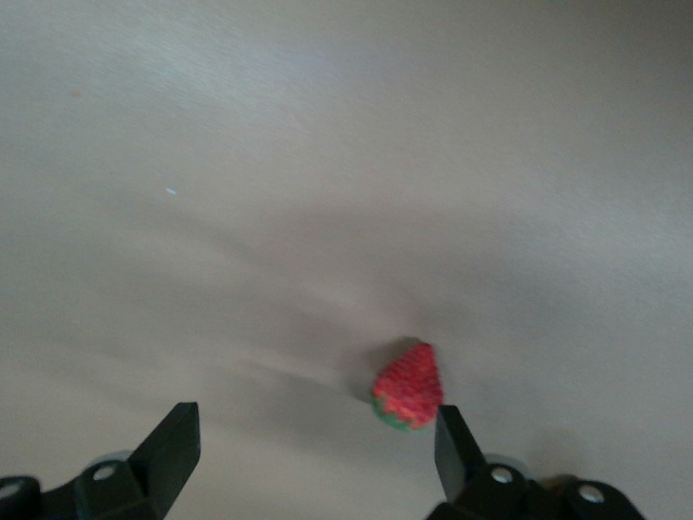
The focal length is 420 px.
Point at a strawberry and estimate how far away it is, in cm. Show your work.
Location: (405, 392)
Endpoints: (399, 358), (414, 429)
Span in the image = √((414 − 399)² + (429 − 358)²) = 73 px
Real span ≈ 3.2 cm
Depth = focal length × real span ÷ span in the image = 420 × 3.2 ÷ 73 = 18.4 cm
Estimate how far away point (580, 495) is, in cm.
9.6
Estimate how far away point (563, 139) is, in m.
0.18
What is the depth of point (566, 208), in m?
0.19
